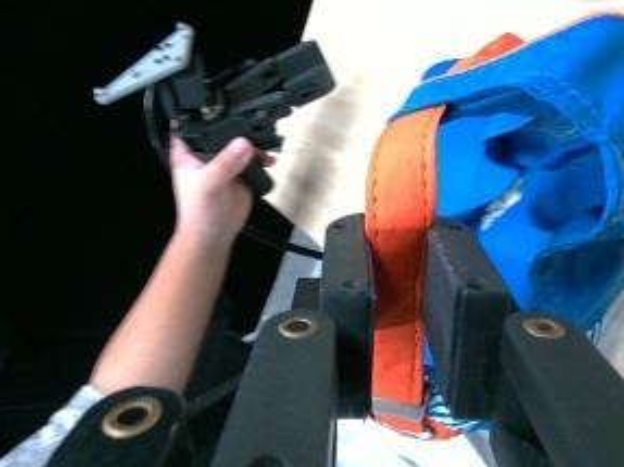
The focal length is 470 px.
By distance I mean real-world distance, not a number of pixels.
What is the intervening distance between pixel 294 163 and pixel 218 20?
707mm

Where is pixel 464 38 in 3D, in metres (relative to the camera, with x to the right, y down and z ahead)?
(0.111, -0.142, 0.331)

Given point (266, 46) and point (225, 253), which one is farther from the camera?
point (266, 46)

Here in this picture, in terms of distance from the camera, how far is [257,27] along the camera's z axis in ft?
3.67

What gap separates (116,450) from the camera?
0.177ft

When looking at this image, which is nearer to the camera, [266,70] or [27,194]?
[266,70]

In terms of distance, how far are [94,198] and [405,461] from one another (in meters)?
1.00

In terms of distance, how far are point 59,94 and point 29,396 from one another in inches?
30.67

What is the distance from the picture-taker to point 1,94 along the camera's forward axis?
0.97 m

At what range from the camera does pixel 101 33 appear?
99.3 centimetres

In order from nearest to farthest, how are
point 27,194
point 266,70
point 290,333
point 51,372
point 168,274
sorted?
point 290,333 → point 266,70 → point 168,274 → point 27,194 → point 51,372

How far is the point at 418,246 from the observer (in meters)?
0.10

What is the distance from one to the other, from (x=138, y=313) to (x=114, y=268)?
810 mm

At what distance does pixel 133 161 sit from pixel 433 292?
1.13m

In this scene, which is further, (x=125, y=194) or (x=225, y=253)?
(x=125, y=194)

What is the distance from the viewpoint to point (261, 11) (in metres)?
1.11

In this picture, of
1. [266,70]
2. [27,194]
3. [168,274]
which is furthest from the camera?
[27,194]

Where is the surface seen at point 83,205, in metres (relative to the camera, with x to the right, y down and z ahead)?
(-0.519, -0.065, 1.127)

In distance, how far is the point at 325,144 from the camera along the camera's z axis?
1.571 feet

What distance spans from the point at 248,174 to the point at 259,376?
0.40 metres

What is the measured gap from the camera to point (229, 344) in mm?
549

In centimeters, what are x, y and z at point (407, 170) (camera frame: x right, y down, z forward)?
(2.0, -1.3, 9.8)

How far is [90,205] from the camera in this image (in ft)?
3.71
